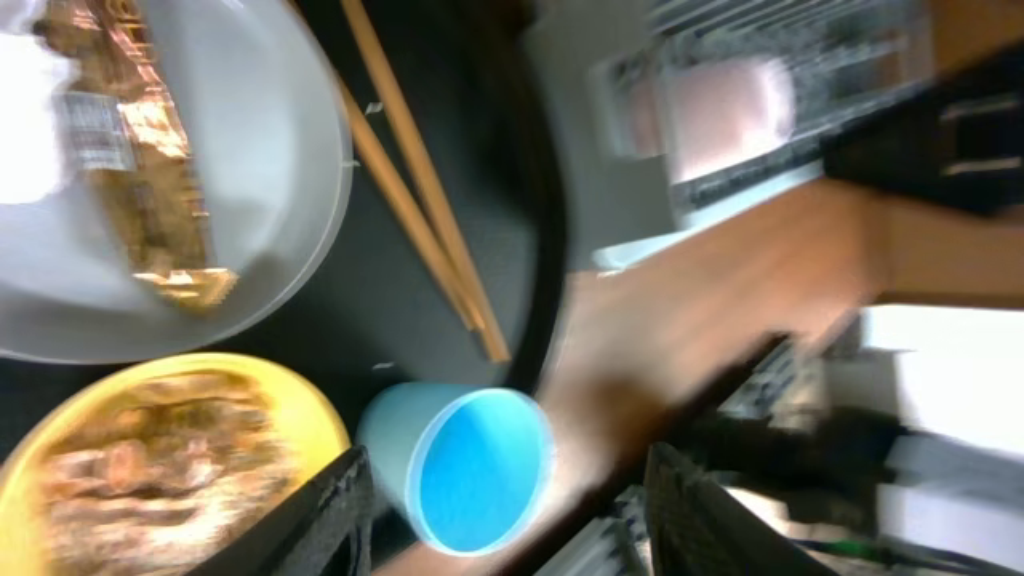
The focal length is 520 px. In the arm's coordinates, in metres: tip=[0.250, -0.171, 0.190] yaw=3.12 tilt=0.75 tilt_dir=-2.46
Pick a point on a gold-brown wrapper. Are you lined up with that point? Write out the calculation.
Gold-brown wrapper: at (125, 133)
Spot straight below the gripper: (275, 354)
Error right in the image ≈ -0.062 m
Error up in the image ≈ 0.096 m
Image right, in the arm's axes = (cos(yaw), sin(yaw)) = (cos(3.12), sin(3.12)) = (-1.000, 0.022)
Image up, in the arm's axes = (-sin(yaw), cos(yaw)) = (-0.022, -1.000)
Move = error right × image right + error up × image up = -0.062 × (-1.000, 0.022) + 0.096 × (-0.022, -1.000) = (0.060, -0.097) m
Goal = tip + move = (0.250, -0.171) + (0.060, -0.097) = (0.310, -0.268) m
Length of the move = √(0.060² + (-0.097)²) = 0.114 m
Lined up (within 0.02 m)? 0.114 ≥ 0.02, so no
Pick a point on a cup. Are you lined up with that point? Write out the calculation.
Cup: at (453, 437)
Spot straight below the gripper: (275, 354)
Error right in the image ≈ 0.094 m
Error up in the image ≈ -0.053 m
Image right, in the arm's axes = (cos(yaw), sin(yaw)) = (cos(3.12), sin(3.12)) = (-1.000, 0.022)
Image up, in the arm's axes = (-sin(yaw), cos(yaw)) = (-0.022, -1.000)
Move = error right × image right + error up × image up = 0.094 × (-1.000, 0.022) + (-0.053) × (-0.022, -1.000) = (-0.093, 0.055) m
Goal = tip + move = (0.250, -0.171) + (-0.093, 0.055) = (0.157, -0.116) m
Length of the move = √((-0.093)² + 0.055²) = 0.108 m
Lined up (within 0.02 m)? 0.108 ≥ 0.02, so no
